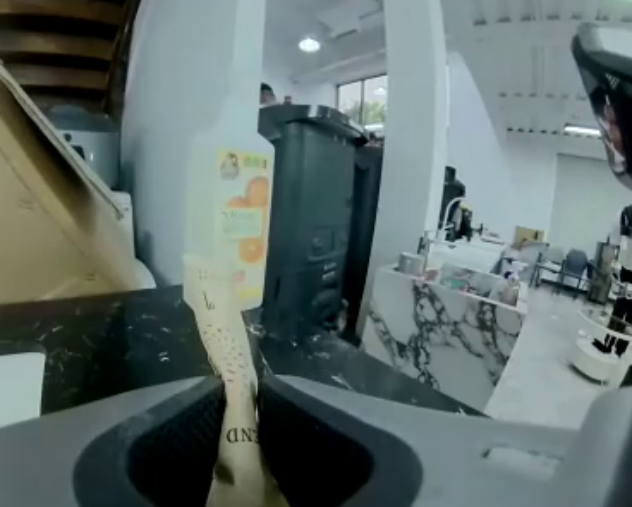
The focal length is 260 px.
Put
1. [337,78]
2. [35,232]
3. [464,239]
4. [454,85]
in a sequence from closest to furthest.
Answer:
[35,232] → [464,239] → [454,85] → [337,78]

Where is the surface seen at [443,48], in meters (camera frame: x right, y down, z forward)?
(0.717, -1.020, 1.123)

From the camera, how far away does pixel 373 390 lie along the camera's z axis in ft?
0.729

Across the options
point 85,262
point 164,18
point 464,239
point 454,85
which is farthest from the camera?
point 454,85

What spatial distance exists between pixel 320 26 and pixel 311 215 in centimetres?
585.9

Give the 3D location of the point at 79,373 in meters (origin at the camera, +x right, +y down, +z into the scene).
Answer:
(-0.187, 0.105, 0.146)

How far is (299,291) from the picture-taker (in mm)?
1011

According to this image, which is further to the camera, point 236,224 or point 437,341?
point 437,341

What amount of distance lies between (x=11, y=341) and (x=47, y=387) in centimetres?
9.8

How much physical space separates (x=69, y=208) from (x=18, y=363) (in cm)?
20.6

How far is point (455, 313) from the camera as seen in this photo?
29.54 inches

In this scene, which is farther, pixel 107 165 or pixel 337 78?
pixel 337 78

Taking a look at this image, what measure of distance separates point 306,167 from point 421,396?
2.752ft

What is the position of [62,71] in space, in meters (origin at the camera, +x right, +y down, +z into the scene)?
(-1.720, -1.351, 1.034)

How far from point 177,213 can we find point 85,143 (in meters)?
0.624

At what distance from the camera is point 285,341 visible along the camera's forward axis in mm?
279

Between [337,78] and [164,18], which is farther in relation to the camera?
[337,78]

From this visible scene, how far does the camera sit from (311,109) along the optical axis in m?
0.832

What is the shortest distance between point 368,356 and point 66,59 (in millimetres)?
2341

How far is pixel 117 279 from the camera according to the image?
1.006ft

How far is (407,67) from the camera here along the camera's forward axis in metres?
1.115

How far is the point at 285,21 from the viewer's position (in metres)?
4.082

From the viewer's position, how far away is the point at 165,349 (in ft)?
0.706
